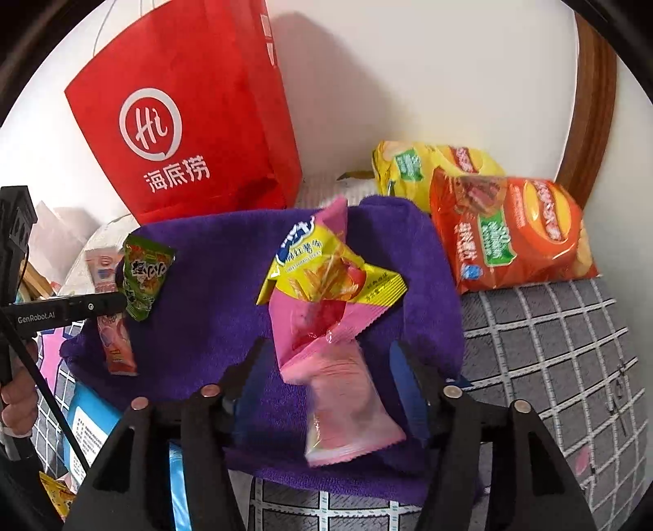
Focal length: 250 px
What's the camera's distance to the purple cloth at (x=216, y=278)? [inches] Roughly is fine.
9 in.
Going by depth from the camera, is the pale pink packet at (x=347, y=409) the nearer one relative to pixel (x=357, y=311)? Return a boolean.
True
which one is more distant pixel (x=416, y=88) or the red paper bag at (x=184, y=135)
Pixel (x=416, y=88).
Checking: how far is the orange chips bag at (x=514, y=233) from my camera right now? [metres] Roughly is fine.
0.16 m.
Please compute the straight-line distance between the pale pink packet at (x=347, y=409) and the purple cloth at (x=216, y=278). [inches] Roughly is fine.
7 in.
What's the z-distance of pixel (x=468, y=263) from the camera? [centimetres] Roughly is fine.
17 cm.
